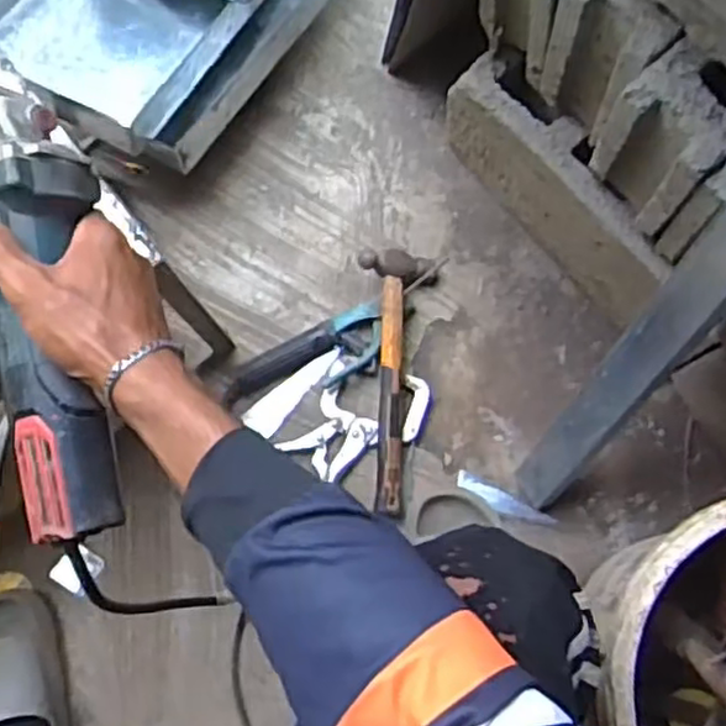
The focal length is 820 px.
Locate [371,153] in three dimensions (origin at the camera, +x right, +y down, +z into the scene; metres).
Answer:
(0.009, -0.278, 1.089)

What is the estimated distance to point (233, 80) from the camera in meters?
1.001

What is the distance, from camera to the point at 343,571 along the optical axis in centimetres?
36.3

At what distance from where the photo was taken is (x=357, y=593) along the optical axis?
1.167ft

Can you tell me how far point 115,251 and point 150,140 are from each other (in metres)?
0.553

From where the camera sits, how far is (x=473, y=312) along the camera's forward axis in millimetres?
1040

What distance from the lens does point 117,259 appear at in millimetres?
442

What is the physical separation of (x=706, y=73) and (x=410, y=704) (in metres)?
0.543

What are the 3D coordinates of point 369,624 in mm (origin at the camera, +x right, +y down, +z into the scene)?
(2, 110, 346)

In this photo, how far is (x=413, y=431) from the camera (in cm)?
99.6

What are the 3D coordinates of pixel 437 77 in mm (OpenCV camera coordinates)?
(96, -372, 1067)

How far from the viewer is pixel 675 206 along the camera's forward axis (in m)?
0.713

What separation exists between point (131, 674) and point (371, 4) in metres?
0.940

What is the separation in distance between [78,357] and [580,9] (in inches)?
20.41

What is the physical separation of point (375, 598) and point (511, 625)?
9.0 centimetres

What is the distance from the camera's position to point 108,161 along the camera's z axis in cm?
110.1

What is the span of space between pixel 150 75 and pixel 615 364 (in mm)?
648

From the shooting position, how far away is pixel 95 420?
45.0 centimetres
